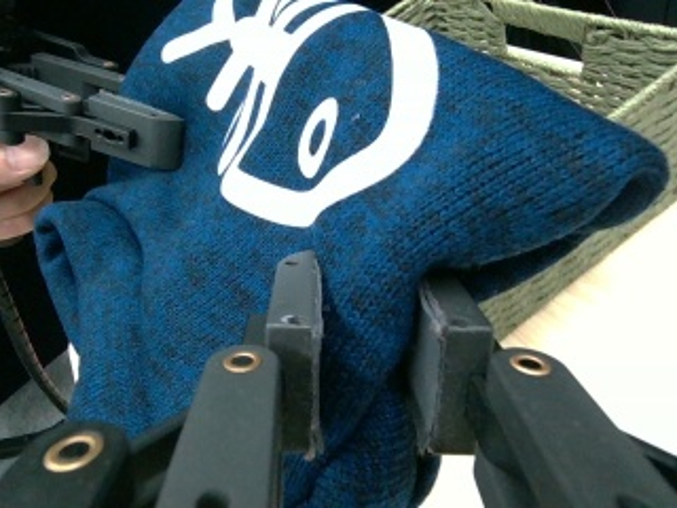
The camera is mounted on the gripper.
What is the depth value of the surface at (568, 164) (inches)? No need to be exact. 3 in
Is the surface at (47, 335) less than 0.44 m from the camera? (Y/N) N
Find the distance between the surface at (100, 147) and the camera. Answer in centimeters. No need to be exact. 19 cm
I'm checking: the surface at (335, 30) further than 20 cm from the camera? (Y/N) N
